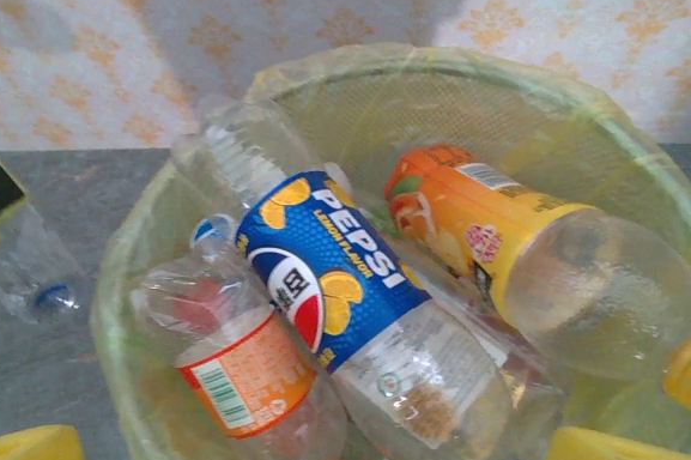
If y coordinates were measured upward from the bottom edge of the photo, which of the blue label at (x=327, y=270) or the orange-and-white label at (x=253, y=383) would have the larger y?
the blue label

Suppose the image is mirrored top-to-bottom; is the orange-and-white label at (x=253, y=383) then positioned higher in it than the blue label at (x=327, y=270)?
yes

